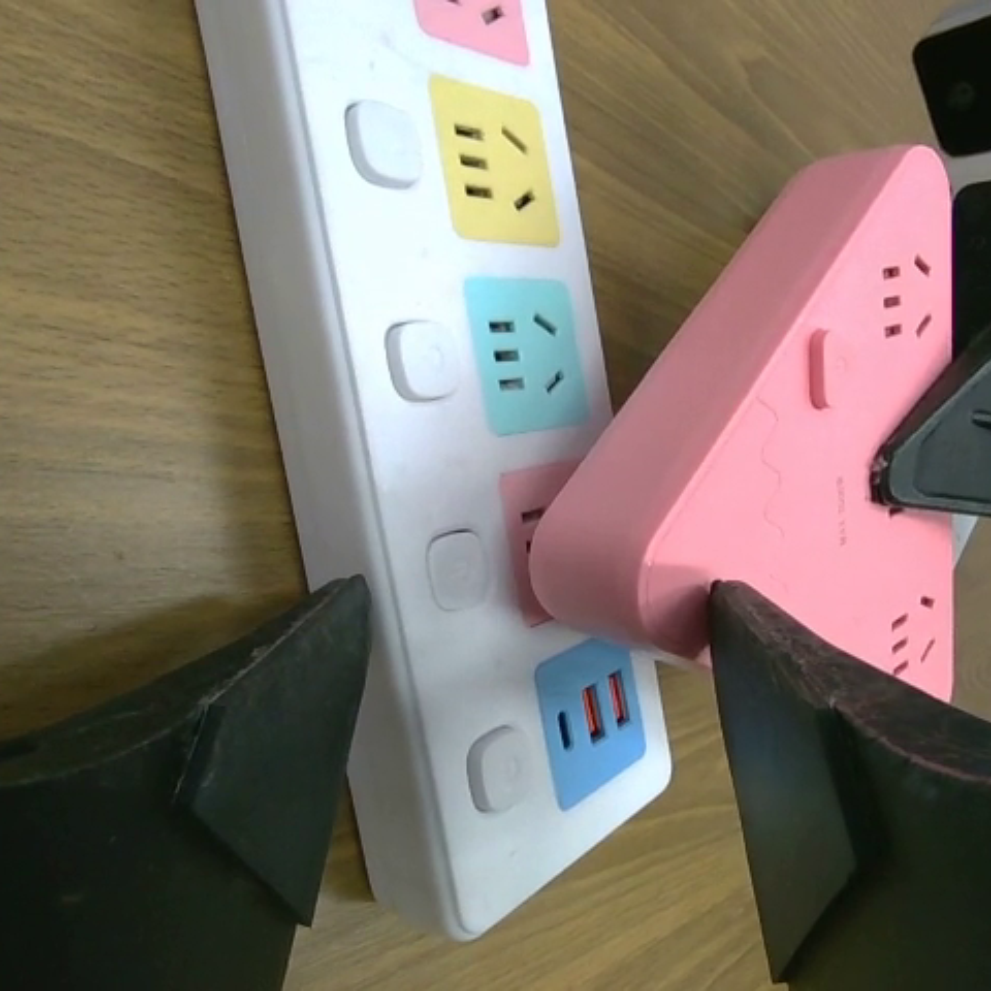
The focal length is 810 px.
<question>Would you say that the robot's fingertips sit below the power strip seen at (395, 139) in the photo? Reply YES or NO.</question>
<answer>YES</answer>
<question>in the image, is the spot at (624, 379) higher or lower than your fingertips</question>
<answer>Higher</answer>
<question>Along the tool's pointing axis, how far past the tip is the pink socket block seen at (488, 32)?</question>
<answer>10.8 centimetres</answer>
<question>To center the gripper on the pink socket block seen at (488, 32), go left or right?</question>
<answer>Left</answer>
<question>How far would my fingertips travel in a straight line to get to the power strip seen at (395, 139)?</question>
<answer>9.0 centimetres</answer>
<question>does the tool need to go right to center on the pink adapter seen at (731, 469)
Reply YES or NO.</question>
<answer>YES</answer>
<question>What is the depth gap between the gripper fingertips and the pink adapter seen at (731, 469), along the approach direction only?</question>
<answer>1.9 centimetres</answer>
